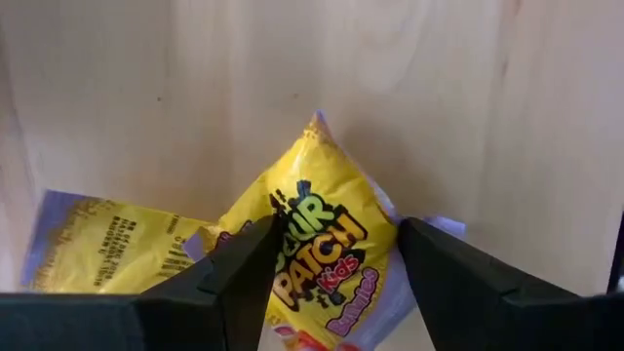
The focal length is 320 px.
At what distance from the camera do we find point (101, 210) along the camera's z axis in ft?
0.34

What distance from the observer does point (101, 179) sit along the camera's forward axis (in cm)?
11.2

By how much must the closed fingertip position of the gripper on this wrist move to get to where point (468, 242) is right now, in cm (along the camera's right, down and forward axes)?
(4.7, 0.5, 0.6)

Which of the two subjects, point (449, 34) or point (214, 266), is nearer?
point (214, 266)

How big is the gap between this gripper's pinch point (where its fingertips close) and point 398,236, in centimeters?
1.8

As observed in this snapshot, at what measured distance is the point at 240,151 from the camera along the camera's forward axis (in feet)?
0.36

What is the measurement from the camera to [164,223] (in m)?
0.10

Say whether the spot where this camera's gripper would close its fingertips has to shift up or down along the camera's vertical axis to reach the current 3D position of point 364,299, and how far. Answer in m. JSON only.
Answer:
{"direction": "down", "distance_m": 0.020}

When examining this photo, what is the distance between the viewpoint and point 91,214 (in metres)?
0.10

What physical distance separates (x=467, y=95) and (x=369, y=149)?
0.04 m

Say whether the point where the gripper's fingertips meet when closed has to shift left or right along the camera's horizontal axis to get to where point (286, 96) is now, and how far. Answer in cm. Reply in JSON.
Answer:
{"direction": "left", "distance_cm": 1.9}

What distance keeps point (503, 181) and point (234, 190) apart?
95 mm

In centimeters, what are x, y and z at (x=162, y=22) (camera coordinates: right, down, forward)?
(-4.9, -5.0, 10.1)

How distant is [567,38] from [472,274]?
87 mm

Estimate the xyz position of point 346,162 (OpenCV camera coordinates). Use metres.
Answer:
(0.010, -0.005, 0.095)

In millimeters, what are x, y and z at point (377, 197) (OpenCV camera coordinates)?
(20, 6, 97)

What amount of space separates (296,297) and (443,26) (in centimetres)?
9.9

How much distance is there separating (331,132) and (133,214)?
7.1 centimetres

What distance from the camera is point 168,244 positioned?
0.10m

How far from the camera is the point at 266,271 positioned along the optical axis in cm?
9.0

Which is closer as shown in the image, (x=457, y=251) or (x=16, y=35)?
(x=457, y=251)

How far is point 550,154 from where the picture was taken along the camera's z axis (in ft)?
0.36

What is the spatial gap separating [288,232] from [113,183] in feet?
0.22

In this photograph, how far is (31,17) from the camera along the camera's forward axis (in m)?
0.10

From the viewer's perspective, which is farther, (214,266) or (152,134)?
(152,134)
